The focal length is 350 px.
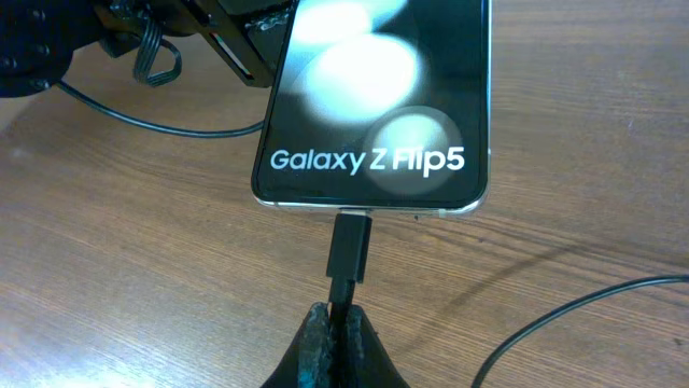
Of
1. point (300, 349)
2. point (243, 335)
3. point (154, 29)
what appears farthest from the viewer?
point (243, 335)

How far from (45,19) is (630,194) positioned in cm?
40.5

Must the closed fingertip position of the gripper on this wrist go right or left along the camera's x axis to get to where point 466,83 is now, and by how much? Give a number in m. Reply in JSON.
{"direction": "right", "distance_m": 0.028}

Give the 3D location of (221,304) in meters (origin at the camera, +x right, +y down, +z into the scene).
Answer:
(-0.116, 0.108, 0.337)

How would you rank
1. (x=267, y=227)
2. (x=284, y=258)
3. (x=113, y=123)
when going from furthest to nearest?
(x=113, y=123), (x=267, y=227), (x=284, y=258)

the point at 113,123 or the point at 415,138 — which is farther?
the point at 113,123

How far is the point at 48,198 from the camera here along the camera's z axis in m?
0.498

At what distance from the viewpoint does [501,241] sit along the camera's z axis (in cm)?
29.7

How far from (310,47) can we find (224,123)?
0.415 m

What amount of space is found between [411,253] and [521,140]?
0.520ft

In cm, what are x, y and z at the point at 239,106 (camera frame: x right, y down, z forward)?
(-14.3, -12.1, 48.9)

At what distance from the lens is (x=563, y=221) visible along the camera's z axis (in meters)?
0.292

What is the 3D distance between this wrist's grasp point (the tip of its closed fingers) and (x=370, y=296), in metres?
0.216

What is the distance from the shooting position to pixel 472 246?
0.990 ft

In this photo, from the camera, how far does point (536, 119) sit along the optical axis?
0.350 meters

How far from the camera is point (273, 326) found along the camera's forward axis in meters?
0.312

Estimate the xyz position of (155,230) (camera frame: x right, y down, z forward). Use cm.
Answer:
(-22.0, 4.4, 41.1)

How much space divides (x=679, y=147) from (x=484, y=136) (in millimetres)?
346

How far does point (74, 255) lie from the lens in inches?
16.72

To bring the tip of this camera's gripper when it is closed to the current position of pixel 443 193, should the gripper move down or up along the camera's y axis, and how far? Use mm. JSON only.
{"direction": "up", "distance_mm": 35}

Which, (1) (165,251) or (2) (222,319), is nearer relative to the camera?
(2) (222,319)

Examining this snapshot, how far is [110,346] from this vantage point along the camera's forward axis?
345 mm

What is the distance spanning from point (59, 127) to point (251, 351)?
0.554 metres

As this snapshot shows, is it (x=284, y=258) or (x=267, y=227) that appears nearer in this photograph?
(x=284, y=258)

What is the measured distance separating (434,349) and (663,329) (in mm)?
155

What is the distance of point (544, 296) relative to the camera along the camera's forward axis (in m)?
0.267

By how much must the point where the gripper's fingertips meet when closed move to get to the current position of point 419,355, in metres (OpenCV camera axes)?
(0.060, 0.090, 0.174)
